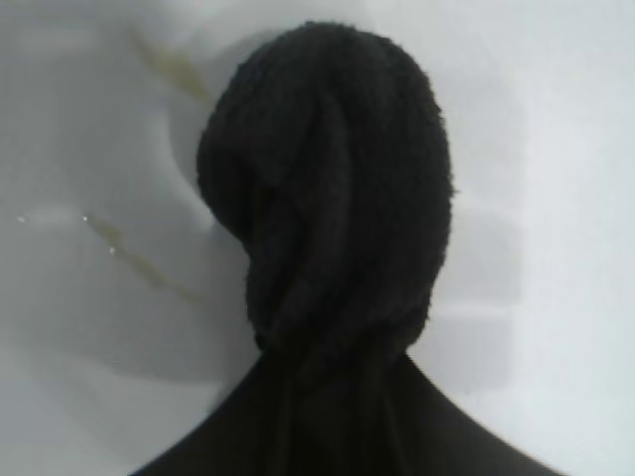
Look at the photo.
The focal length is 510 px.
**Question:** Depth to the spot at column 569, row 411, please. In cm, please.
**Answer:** Around 16.2 cm.

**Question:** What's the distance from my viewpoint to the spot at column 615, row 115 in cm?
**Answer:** Around 14.4 cm.

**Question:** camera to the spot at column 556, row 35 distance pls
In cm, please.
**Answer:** Around 14.0 cm.

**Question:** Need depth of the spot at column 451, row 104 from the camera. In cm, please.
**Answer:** Around 14.2 cm.

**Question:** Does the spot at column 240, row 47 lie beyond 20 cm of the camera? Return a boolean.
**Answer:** False

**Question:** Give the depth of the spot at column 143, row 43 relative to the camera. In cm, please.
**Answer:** Around 13.6 cm.

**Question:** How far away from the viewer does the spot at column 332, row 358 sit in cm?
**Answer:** Around 9.1 cm.

